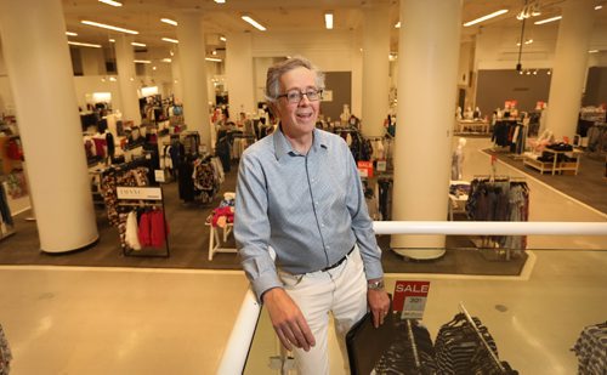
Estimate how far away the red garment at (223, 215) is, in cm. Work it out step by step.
Edge pixels: (211, 216), (234, 216)
Physical size ~ 31.8 cm
Apparent size = 234 - 211 = 23 px
Focal length ~ 420 px
Distance = focal length * physical size / apparent size = 420 * 31.8 / 23 = 580.7 cm
